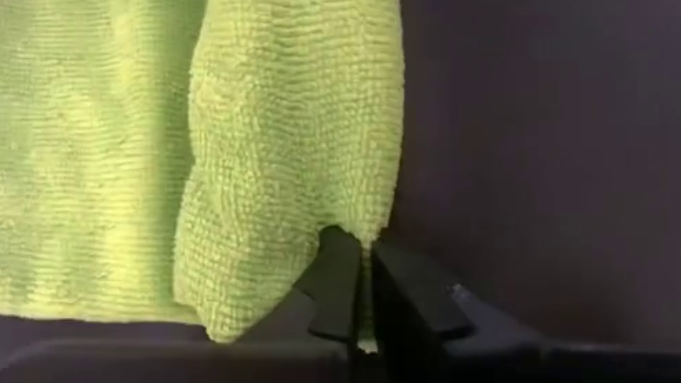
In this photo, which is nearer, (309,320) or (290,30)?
(309,320)

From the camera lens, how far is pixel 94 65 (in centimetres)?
13.6

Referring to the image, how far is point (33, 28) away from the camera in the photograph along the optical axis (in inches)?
5.40

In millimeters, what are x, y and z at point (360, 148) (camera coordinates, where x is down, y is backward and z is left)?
(-11, -111, -5)

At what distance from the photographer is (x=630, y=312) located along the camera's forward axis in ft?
0.416

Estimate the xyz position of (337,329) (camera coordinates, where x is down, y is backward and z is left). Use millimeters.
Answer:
(19, -62, 1)

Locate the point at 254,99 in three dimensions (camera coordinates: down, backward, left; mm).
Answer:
(-22, -108, 21)

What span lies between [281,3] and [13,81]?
95 mm

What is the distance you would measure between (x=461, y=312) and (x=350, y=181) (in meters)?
0.051

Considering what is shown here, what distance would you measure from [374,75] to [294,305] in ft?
0.212

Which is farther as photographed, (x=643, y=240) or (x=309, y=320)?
(x=643, y=240)

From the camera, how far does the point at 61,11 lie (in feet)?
0.450

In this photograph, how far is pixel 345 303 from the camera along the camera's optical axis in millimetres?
70

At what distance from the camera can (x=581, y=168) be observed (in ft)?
0.430

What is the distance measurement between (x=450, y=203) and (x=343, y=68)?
0.053 meters

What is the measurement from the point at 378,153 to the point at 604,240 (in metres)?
0.071

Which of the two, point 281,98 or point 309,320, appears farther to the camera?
point 281,98

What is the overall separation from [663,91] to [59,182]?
18.1cm

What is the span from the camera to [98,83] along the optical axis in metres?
0.135

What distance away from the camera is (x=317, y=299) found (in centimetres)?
7.0

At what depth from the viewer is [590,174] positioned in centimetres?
13.0
